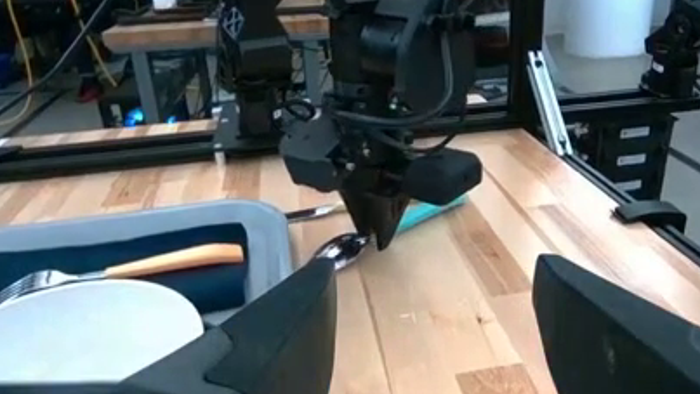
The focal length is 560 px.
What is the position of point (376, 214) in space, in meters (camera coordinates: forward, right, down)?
(0.476, 0.023, 0.014)

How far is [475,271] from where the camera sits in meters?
0.470

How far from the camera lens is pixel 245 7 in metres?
0.621

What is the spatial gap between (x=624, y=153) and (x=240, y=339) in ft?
2.772

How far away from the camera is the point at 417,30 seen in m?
0.360

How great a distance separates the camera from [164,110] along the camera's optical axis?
7.251 feet

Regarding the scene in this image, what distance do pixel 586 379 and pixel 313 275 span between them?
0.046 metres

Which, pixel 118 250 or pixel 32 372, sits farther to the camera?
pixel 118 250

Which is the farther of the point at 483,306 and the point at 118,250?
the point at 118,250

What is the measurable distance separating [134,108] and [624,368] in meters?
2.834

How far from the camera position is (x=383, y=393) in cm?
35.6

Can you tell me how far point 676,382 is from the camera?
0.199 ft

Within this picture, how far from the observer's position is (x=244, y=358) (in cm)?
6.8

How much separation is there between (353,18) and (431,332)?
23.3 cm

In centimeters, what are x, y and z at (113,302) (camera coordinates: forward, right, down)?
(33.6, -13.6, 6.1)

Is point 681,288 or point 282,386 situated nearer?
point 282,386

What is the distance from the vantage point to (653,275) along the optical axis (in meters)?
0.442

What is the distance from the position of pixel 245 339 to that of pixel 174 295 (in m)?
0.267

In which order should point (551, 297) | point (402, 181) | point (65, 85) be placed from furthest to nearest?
point (65, 85), point (402, 181), point (551, 297)

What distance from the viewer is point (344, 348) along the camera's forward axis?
15.71 inches

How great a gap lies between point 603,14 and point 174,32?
3180mm

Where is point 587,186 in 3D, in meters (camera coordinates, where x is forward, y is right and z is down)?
(0.597, 0.260, -0.011)

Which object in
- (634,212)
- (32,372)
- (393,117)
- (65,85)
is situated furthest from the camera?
(65,85)
